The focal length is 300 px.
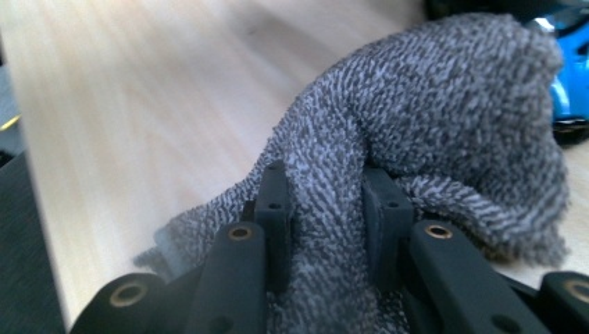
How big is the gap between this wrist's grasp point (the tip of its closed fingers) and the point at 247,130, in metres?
0.055

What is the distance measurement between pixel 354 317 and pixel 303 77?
0.381 feet

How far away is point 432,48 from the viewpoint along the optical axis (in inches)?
3.12

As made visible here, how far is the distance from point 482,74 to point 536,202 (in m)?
0.035

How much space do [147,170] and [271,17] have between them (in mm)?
110

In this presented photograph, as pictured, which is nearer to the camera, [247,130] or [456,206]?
[456,206]

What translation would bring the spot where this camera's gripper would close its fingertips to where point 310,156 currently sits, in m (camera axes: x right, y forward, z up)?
(-0.004, -0.028, 0.009)

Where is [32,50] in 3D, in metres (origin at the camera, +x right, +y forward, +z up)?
(-0.196, 0.226, 0.087)

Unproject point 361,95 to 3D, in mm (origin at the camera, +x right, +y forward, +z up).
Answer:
(19, 84, 20)

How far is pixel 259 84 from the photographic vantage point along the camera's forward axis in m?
0.159

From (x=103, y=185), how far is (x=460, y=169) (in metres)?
0.166

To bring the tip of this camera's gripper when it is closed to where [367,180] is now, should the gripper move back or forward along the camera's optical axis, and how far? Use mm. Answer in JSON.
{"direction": "back", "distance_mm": 31}

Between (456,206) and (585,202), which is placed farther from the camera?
(585,202)

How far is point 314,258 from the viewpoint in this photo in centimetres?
7.4

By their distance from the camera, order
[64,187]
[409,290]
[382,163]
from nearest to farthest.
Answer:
[409,290] < [382,163] < [64,187]

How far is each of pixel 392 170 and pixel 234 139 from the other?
3.40 inches

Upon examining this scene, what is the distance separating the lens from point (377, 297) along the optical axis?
0.076 metres

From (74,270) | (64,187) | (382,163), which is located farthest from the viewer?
(64,187)

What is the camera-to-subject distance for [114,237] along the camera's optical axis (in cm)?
14.5

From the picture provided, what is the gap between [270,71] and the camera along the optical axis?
16.0 centimetres

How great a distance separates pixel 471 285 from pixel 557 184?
4.5 centimetres

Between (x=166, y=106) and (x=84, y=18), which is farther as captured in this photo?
(x=84, y=18)

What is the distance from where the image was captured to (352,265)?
74 millimetres

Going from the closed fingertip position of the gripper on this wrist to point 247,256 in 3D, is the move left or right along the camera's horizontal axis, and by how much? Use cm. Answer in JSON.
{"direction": "left", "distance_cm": 1.8}

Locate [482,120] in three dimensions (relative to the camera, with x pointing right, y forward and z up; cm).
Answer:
(4.7, 7.4, 1.1)

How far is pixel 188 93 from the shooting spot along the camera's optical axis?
0.169 meters

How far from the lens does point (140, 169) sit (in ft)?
0.515
